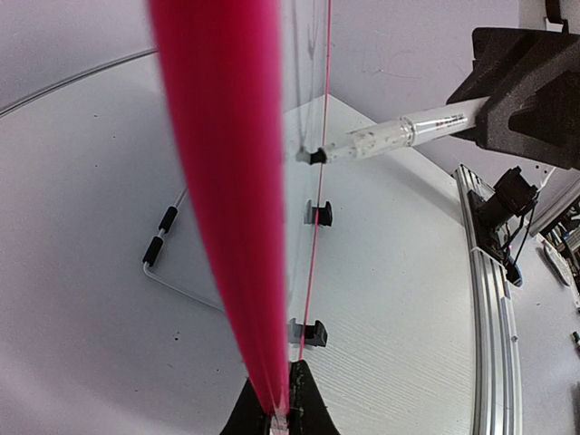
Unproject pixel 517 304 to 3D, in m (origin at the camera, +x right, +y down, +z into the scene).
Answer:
(0.437, 0.171, 0.440)

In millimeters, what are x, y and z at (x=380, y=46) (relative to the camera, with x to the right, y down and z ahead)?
(218, -368, 598)

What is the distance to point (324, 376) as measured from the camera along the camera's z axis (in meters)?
0.246

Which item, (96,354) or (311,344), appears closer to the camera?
(96,354)

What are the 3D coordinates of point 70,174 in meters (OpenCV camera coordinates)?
(-0.227, -0.040, 0.276)

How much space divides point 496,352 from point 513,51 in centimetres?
40.6

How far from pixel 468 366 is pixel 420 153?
1.647ft

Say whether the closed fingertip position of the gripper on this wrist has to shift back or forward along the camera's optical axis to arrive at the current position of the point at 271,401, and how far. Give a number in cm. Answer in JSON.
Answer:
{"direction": "back", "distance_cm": 3.3}

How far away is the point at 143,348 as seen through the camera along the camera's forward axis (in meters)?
0.205

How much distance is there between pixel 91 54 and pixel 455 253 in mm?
714

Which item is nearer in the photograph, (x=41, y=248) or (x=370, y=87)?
(x=41, y=248)

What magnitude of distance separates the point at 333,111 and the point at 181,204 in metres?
0.438

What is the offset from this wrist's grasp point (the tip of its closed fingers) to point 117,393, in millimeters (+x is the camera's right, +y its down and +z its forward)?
(-119, 79, 80)

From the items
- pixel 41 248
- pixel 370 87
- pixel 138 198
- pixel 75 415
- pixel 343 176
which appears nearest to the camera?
pixel 75 415

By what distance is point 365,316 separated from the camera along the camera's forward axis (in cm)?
30.6

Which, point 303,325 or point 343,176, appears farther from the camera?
point 343,176

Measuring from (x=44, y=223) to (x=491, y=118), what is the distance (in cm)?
33.1

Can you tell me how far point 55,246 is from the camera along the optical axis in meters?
0.223

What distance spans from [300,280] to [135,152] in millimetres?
239

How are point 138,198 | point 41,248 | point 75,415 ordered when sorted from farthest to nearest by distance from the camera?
point 138,198
point 41,248
point 75,415

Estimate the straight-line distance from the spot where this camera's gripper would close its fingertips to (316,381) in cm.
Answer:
17.8

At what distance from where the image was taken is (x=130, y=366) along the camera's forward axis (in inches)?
7.56

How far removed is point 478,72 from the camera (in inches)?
3.96

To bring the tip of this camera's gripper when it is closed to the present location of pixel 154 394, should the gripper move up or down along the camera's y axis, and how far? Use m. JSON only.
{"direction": "down", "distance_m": 0.082}

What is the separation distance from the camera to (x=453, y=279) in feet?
1.345

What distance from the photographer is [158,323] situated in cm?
22.4

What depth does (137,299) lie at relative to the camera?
0.751ft
